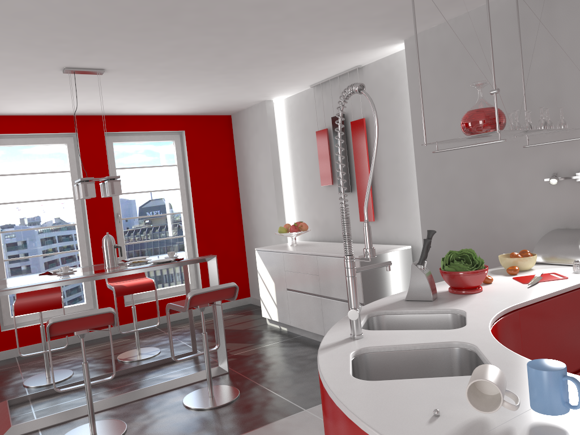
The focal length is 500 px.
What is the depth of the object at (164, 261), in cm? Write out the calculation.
Edge pixels: (151, 262), (175, 259)
True size ≈ 19.7 cm
Apparent size = √((175 − 151)² + (262 − 259)²) = 24 px
Depth = focal length × true size / apparent size = 500 × 19.7 / 24 = 410.4 cm
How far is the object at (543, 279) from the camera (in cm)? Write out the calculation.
Edge pixels: (517, 281), (564, 276)
True size ≈ 24.6 cm
Apparent size = √((564 − 517)² + (281 − 276)²) = 47 px
Depth = focal length × true size / apparent size = 500 × 24.6 / 47 = 261.7 cm
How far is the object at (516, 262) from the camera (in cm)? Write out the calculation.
Edge pixels: (498, 257), (537, 257)
True size ≈ 22.3 cm
Apparent size = 537 − 498 = 39 px
Depth = focal length × true size / apparent size = 500 × 22.3 / 39 = 285.9 cm
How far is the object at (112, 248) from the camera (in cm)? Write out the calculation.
Edge pixels: (107, 232), (111, 268)
True size ≈ 29.9 cm
Apparent size = √((111 − 107)² + (268 − 232)²) = 36 px
Depth = focal length × true size / apparent size = 500 × 29.9 / 36 = 415.3 cm
